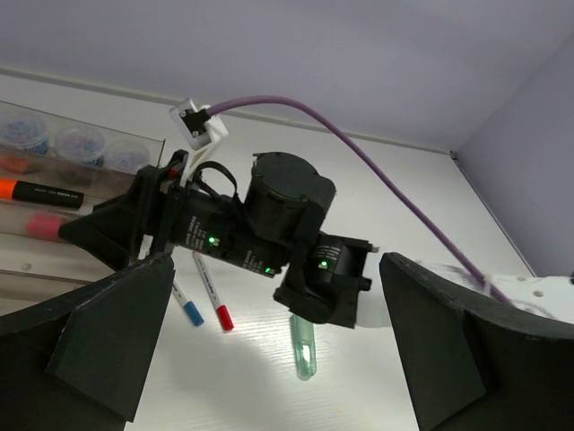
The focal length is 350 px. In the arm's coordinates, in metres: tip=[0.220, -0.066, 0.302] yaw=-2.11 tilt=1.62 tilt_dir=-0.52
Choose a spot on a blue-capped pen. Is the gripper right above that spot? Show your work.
Blue-capped pen: at (190, 309)
Spot straight below the gripper: (177, 418)
Gap right in the picture ~ -0.009 m (as if seen from straight overhead; perspective puts the point's pixel right of the landing spot)
Gap up in the picture ~ 0.117 m
Picture right, in the arm's axes = (cos(yaw), sin(yaw)) = (cos(-2.11), sin(-2.11)) = (-0.513, -0.858)
Picture up, in the arm's axes = (-sin(yaw), cos(yaw)) = (0.858, -0.513)
Move = gap right * picture right + gap up * picture up = -0.009 * (-0.513, -0.858) + 0.117 * (0.858, -0.513) = (0.105, -0.052) m
New position = tip + move = (0.220, -0.066) + (0.105, -0.052) = (0.325, -0.118) m
Distance to move = sqrt(0.105**2 + (-0.052)**2) = 0.117 m
Lined up (within 0.02 m)? 0.117 >= 0.02, so no
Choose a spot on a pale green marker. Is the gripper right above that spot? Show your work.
Pale green marker: at (301, 328)
Spot straight below the gripper: (177, 418)
Gap right in the picture ~ 0.140 m
Gap up in the picture ~ 0.121 m
Picture right, in the arm's axes = (cos(yaw), sin(yaw)) = (cos(-2.11), sin(-2.11)) = (-0.513, -0.858)
Picture up, in the arm's axes = (-sin(yaw), cos(yaw)) = (0.858, -0.513)
Move = gap right * picture right + gap up * picture up = 0.140 * (-0.513, -0.858) + 0.121 * (0.858, -0.513) = (0.032, -0.182) m
New position = tip + move = (0.220, -0.066) + (0.032, -0.182) = (0.252, -0.248) m
Distance to move = sqrt(0.032**2 + (-0.182)**2) = 0.185 m
Lined up (within 0.02 m)? 0.185 >= 0.02, so no
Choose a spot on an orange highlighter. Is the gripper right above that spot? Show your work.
Orange highlighter: at (13, 189)
Spot straight below the gripper: (177, 418)
Gap right in the picture ~ -0.245 m
Gap up in the picture ~ 0.221 m
Picture right, in the arm's axes = (cos(yaw), sin(yaw)) = (cos(-2.11), sin(-2.11)) = (-0.513, -0.858)
Picture up, in the arm's axes = (-sin(yaw), cos(yaw)) = (0.858, -0.513)
Move = gap right * picture right + gap up * picture up = -0.245 * (-0.513, -0.858) + 0.221 * (0.858, -0.513) = (0.315, 0.097) m
New position = tip + move = (0.220, -0.066) + (0.315, 0.097) = (0.535, 0.031) m
Distance to move = sqrt(0.315**2 + 0.097**2) = 0.330 m
Lined up (within 0.02 m)? 0.330 >= 0.02, so no
